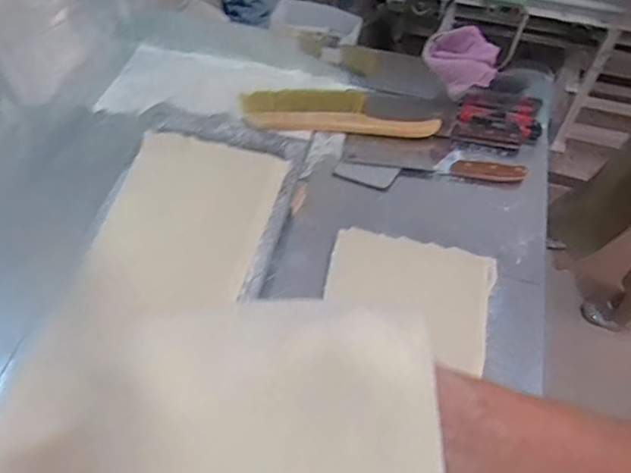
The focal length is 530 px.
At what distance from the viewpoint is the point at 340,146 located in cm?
94.2

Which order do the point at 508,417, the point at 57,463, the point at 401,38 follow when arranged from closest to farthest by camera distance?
the point at 508,417, the point at 57,463, the point at 401,38

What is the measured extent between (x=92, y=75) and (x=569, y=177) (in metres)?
1.987

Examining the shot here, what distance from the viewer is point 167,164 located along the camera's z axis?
0.833 metres

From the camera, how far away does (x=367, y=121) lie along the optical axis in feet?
3.163

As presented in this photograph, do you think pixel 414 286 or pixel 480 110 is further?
pixel 480 110

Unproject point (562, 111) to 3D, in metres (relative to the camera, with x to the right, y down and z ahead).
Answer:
(0.956, -0.486, 2.065)

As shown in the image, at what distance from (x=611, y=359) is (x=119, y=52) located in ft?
6.102

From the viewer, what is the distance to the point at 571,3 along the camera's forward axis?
1.593 metres

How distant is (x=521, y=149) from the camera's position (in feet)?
3.136

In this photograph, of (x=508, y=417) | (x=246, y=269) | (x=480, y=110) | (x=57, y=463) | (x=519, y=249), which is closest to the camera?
(x=508, y=417)

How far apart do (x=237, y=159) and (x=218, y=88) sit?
0.264 meters

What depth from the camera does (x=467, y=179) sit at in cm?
92.1

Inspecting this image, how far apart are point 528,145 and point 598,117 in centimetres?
133.4

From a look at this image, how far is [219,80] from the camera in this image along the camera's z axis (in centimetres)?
104.5

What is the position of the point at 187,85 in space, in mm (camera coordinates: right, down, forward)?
(-250, -295, 1041)

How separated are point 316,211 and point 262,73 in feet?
1.134

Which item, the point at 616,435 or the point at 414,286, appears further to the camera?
the point at 414,286

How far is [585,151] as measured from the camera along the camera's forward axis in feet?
7.092

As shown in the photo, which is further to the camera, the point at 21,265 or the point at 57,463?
the point at 21,265

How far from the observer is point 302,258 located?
2.708 ft

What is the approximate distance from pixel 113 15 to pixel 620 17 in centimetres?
146.6

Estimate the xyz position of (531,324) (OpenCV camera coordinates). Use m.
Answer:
(0.306, 0.125, 0.756)
